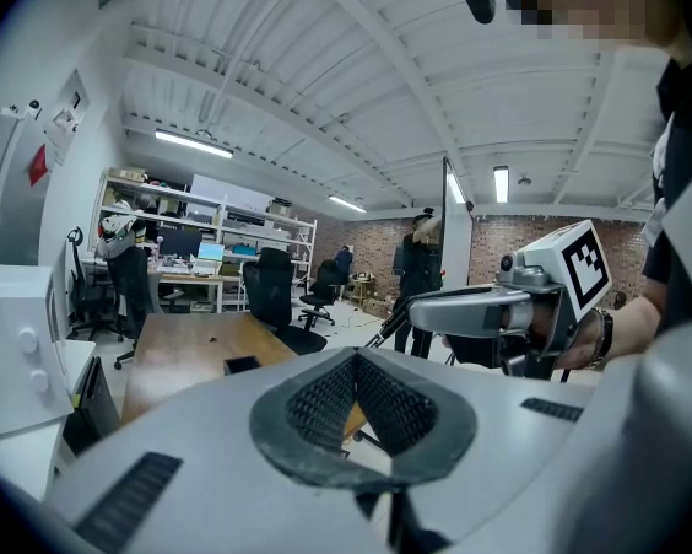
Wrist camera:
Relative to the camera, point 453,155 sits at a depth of 1970 millimeters.
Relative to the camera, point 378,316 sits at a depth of 4223 millimeters.
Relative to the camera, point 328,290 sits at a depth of 3236 millimeters.
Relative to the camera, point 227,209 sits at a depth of 2946 millimeters.
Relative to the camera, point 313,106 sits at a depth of 1683 millimeters.
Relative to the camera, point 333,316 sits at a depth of 3793 millimeters.
